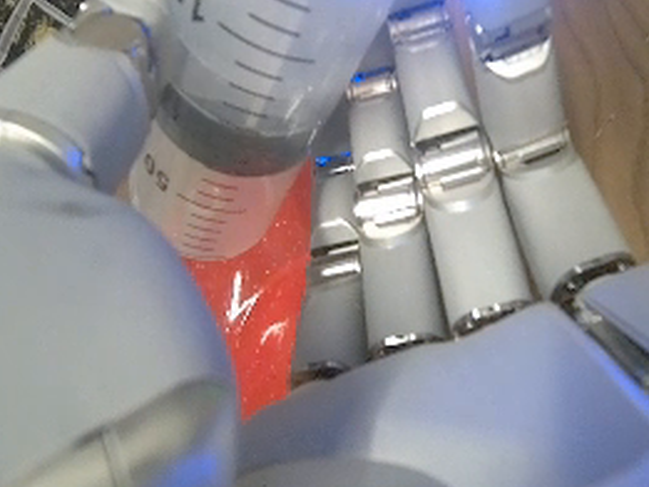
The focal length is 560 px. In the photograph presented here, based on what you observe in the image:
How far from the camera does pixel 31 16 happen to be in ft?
2.228

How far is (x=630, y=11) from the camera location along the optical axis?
240mm

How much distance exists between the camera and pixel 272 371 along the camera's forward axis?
0.287 m

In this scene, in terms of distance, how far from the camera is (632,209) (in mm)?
198

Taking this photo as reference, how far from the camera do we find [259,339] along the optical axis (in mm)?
301

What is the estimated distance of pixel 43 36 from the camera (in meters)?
0.687

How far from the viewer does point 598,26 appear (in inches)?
9.79

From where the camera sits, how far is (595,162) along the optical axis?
8.56 inches

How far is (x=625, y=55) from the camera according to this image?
231 mm
